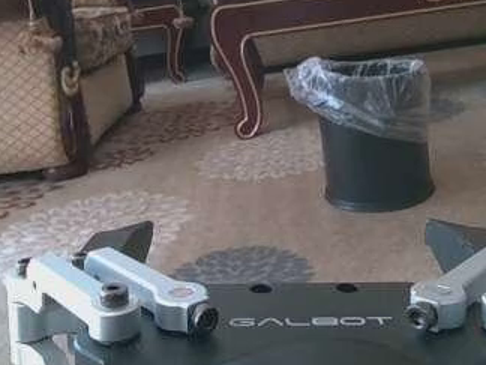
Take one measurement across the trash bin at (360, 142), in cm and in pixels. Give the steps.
Physical size ≈ 32.5 cm
Edges: (357, 61), (363, 210)
Apparent size = √((363 - 357)² + (210 - 61)²) = 149 px
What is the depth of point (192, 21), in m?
2.98
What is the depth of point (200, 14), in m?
3.11
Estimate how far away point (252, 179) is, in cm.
144.5
